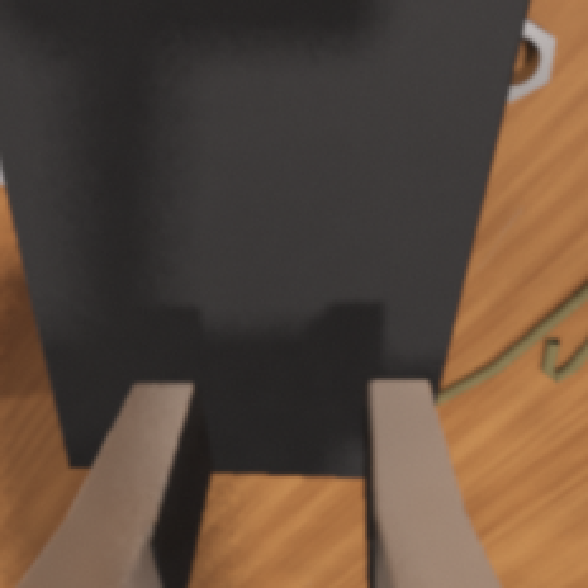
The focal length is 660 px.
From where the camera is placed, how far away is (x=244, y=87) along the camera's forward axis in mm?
96

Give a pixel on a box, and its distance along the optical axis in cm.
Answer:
(236, 110), 9.8 cm

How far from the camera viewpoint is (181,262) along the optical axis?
0.377 ft

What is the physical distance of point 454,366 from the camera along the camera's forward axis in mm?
205

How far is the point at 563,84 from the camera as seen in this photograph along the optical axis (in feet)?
0.495

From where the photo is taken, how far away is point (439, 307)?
0.387 feet
